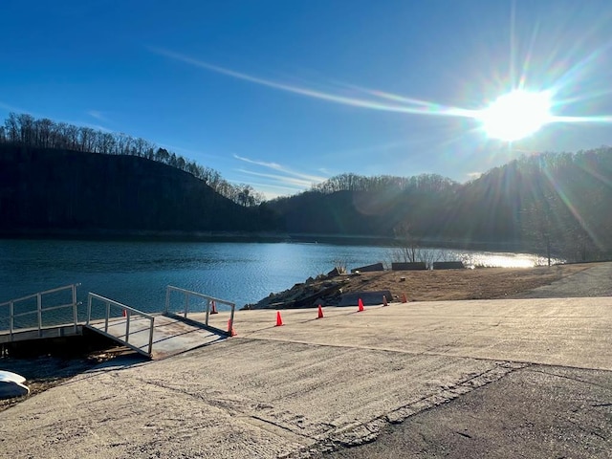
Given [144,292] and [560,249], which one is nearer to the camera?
[144,292]

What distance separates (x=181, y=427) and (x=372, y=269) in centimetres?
2726

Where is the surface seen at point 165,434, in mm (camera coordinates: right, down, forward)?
(-1357, 1987, 4117)

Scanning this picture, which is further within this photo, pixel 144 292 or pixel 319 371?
pixel 144 292

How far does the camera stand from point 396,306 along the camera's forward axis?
48.0ft

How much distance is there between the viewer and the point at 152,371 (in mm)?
7320

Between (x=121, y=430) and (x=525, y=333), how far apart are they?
6.26 metres

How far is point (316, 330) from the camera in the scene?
9867 mm

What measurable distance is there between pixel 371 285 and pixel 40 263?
38064 mm

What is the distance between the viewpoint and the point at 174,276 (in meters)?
38.9

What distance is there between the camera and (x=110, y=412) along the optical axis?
16.7 ft

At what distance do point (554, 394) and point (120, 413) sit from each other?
15.4 feet

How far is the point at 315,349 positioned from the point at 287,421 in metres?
3.10

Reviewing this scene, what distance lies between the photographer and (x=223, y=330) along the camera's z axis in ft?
33.7

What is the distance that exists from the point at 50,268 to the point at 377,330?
4164 centimetres

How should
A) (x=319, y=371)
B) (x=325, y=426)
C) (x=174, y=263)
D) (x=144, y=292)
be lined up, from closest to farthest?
(x=325, y=426) < (x=319, y=371) < (x=144, y=292) < (x=174, y=263)

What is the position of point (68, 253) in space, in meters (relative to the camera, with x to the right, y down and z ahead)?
(-31.36, 3.22, 56.09)

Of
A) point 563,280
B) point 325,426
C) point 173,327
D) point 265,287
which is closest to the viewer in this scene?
point 325,426

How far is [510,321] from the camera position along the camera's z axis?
28.4 ft

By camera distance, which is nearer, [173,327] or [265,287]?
[173,327]

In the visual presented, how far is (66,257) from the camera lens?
51312mm

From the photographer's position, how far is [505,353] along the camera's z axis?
578 cm

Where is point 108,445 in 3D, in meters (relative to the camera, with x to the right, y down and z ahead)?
(-1.88, 2.05, 4.04)
